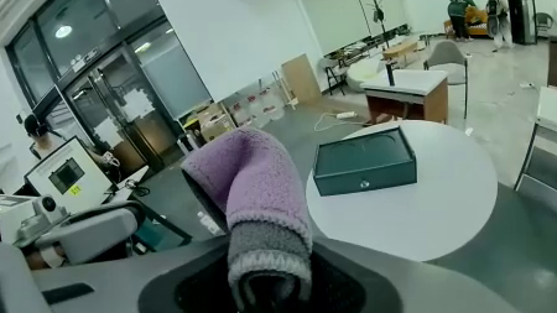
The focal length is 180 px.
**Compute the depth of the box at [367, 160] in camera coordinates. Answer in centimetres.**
Around 40.0 cm

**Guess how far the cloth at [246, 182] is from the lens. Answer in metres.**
Around 0.090 m

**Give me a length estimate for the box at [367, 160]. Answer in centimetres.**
Around 23.1 cm

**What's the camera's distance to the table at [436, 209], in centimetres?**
Around 28.4 cm

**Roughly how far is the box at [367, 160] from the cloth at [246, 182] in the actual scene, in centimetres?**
Around 38.2 cm

